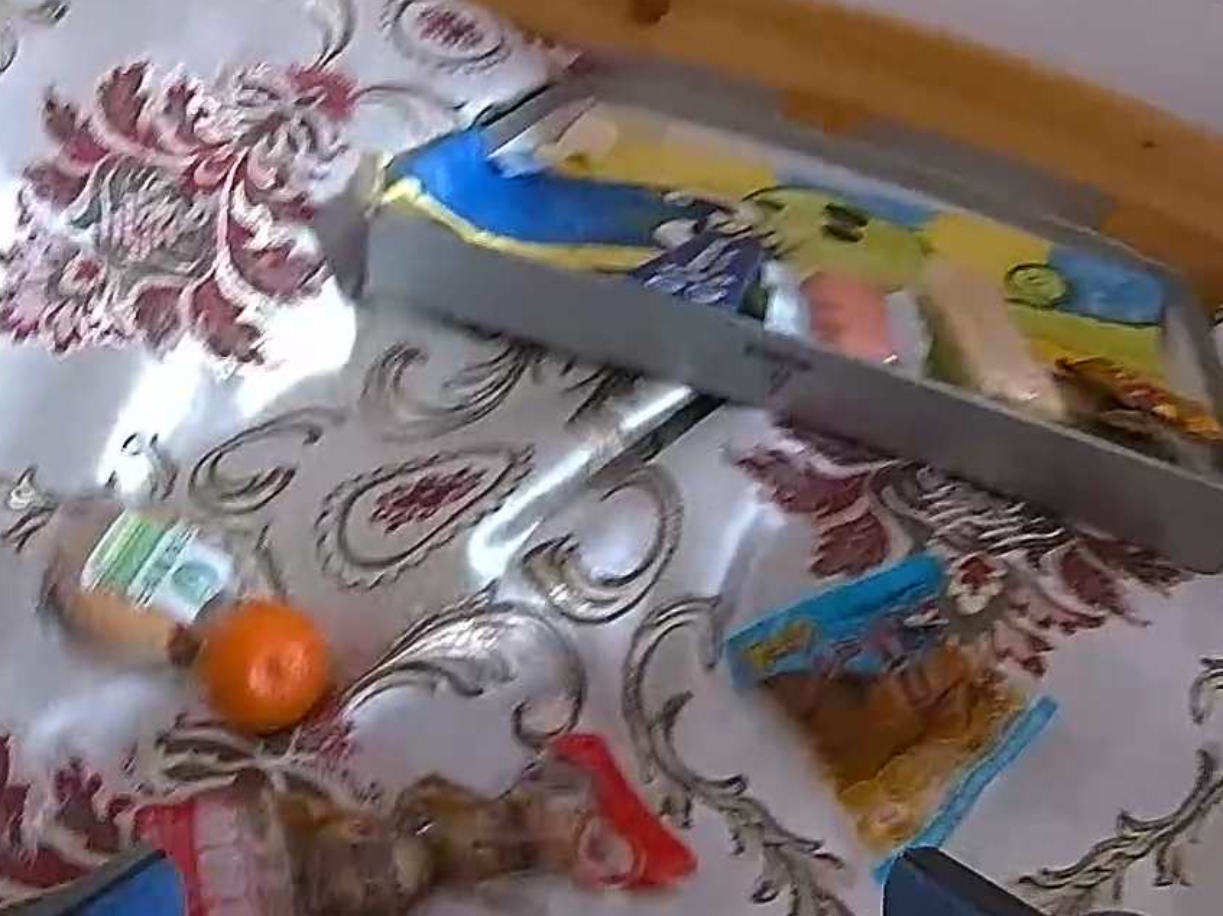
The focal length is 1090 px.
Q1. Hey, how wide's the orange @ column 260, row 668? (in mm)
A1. 38

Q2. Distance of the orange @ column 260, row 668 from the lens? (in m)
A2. 0.303

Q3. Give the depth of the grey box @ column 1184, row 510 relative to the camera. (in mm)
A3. 336

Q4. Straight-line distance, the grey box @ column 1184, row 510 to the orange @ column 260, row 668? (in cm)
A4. 31.6

